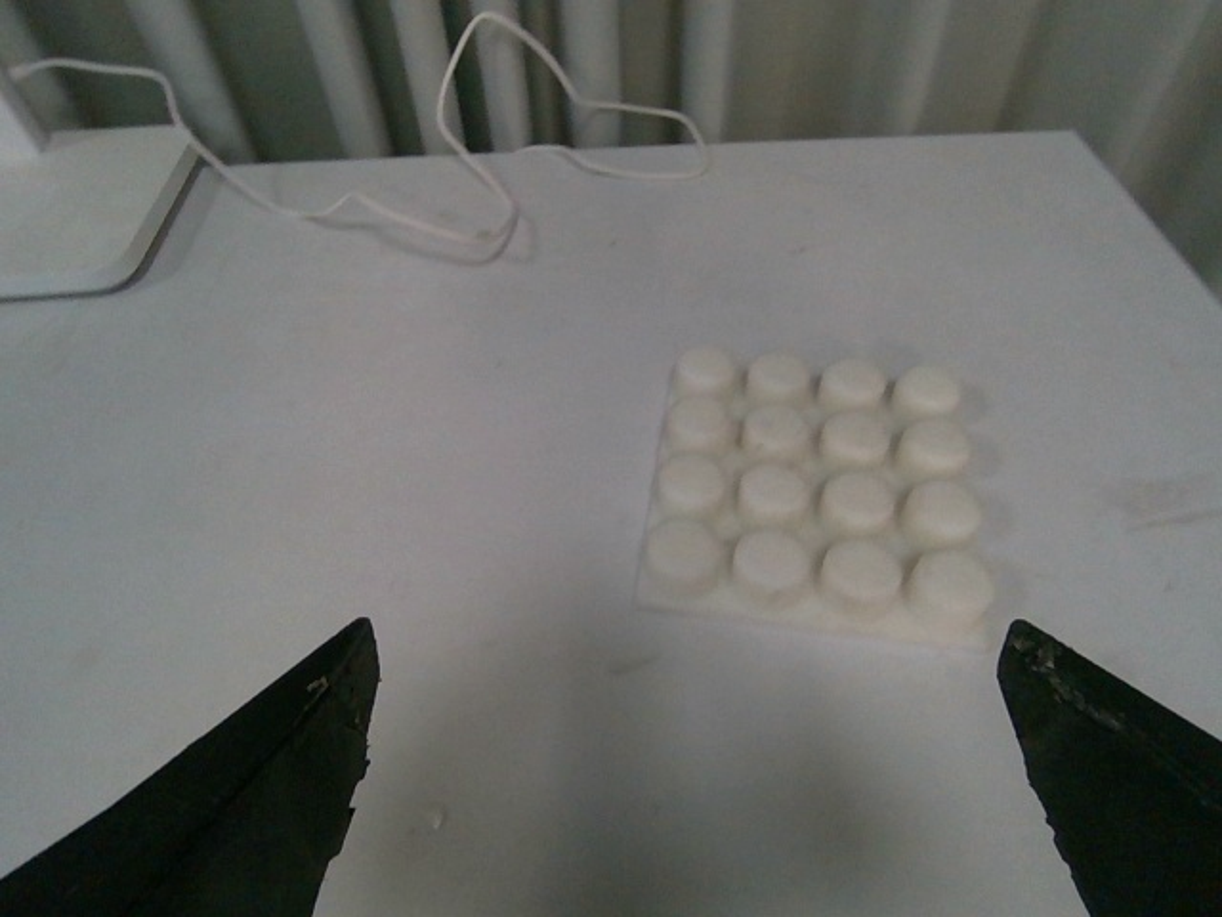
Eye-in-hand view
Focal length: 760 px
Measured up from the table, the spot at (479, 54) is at 5.3 centimetres.
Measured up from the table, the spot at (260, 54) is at 4.4 centimetres.
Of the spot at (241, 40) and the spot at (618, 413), the spot at (241, 40) is higher.
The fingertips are 15.8 centimetres off the table.
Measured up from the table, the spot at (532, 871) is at 0.0 centimetres.
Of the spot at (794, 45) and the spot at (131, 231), the spot at (794, 45) is higher.
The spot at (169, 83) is 4.1 centimetres above the table.
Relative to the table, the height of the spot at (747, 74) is 2.5 centimetres.
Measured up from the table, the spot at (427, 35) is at 6.5 centimetres.
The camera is 25.0 centimetres above the table.
